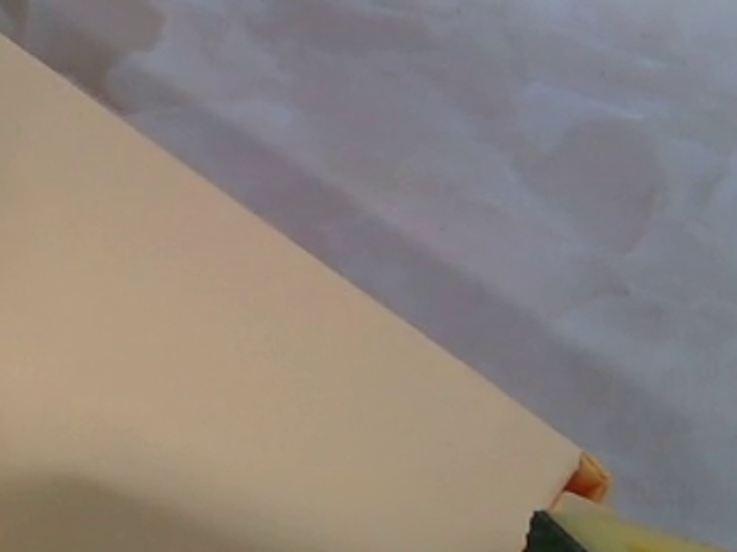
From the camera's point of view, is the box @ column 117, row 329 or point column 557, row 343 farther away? point column 557, row 343
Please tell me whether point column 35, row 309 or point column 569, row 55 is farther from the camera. point column 569, row 55
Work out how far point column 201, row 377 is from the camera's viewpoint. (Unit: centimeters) 10.3
